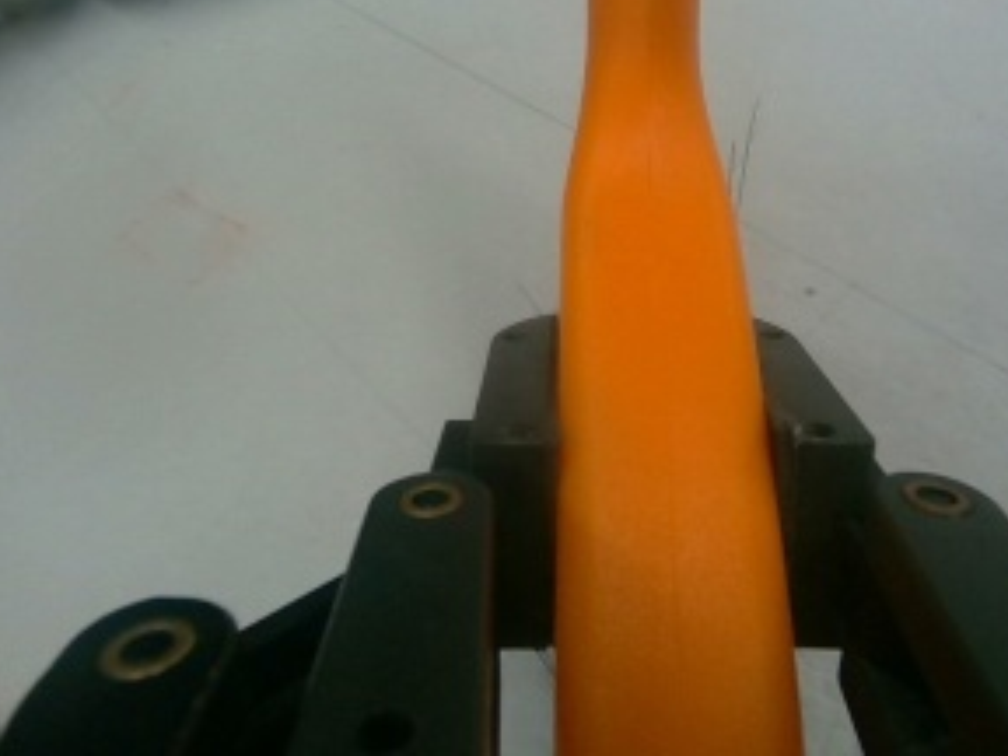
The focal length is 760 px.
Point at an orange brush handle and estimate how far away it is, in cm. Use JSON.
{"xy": [677, 670], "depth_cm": 6.7}
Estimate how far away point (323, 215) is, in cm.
22.7
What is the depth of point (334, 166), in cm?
23.8
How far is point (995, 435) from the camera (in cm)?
15.0
